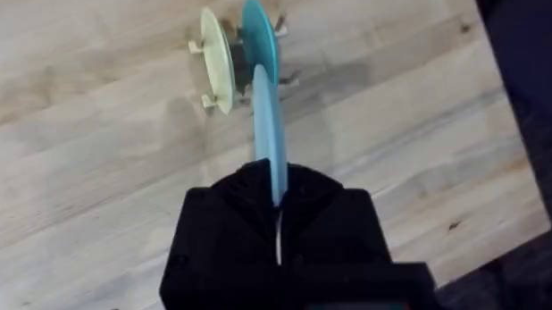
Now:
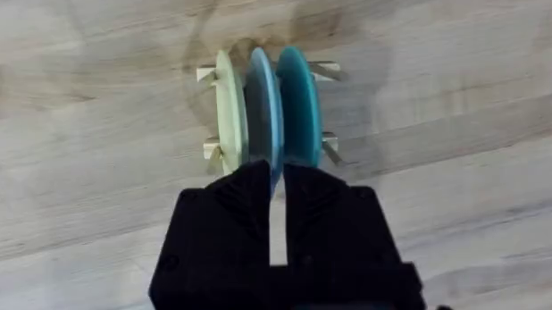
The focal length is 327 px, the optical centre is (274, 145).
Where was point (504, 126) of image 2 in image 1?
[415, 51]
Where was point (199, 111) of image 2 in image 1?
[195, 75]
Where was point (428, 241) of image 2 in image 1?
[389, 150]
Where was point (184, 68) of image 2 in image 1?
[180, 47]
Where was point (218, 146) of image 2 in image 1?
[212, 94]
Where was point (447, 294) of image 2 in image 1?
[418, 196]
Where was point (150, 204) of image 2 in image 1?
[169, 154]
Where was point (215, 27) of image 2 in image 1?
[197, 15]
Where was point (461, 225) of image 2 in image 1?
[410, 132]
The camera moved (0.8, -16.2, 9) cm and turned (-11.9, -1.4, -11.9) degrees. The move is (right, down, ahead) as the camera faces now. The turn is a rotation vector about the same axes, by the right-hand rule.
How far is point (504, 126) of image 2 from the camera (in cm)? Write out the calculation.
Match in image 1: (415, 51)
Lens distortion: small
Without the rotation = (415, 51) rotated by (11.9, 1.4, 11.9) degrees = (461, 7)
Shift in y = 7 - 126 = -119 px
Pixels from centre = 7 - 145 = -138 px
Depth = (focal length * move down - pixels from centre * move ahead) / shift = (327 * (-16.2) - (-138) * 9) / (-119) = (-5297.4 - (-1242)) / (-119) = -4055.4 / (-119) = 34.1 cm
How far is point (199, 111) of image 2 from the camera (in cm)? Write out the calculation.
Match in image 1: (195, 75)
Lens distortion: small
Without the rotation = (195, 75) rotated by (11.9, 1.4, 11.9) degrees = (222, -15)
Shift in y = -15 - 111 = -126 px
Pixels from centre = -15 - 145 = -160 px
Depth = (focal length * move down - pixels from centre * move ahead) / shift = (327 * (-16.2) - (-160) * 9) / (-126) = (-5297.4 - (-1440)) / (-126) = -3857.4 / (-126) = 30.6 cm
